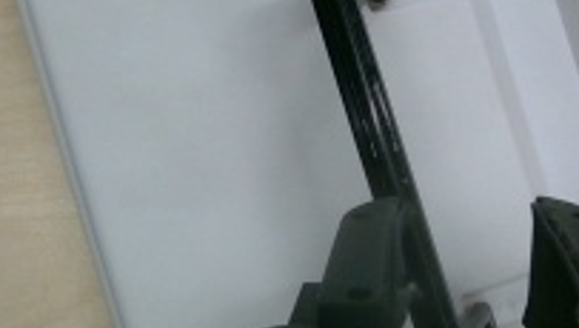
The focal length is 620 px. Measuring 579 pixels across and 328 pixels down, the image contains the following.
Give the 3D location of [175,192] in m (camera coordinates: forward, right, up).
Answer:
(0.186, -0.032, -0.008)

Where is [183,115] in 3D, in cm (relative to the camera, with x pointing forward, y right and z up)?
(18.8, -2.9, 1.4)

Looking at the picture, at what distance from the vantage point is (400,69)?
7.41 inches

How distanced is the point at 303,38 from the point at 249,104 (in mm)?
25

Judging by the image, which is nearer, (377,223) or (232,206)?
(377,223)

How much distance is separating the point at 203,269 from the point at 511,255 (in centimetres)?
9.1

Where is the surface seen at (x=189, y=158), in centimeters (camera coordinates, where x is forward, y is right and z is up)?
(18.7, -2.8, 0.1)

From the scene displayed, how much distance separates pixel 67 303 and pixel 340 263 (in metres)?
0.124

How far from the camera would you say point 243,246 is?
0.182 meters

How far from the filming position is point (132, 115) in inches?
7.47

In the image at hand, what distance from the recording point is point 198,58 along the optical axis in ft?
0.624

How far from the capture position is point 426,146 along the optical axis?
0.185 metres

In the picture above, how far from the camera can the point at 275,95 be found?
18.7cm

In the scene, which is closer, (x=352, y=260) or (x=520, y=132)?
(x=352, y=260)

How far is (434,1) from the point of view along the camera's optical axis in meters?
0.192

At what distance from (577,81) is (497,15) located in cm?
3.3

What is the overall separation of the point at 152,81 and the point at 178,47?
0.012 meters

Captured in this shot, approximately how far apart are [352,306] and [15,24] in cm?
15.7

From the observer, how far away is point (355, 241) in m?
0.091

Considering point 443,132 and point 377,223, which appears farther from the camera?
point 443,132

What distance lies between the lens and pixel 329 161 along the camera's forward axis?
184 mm
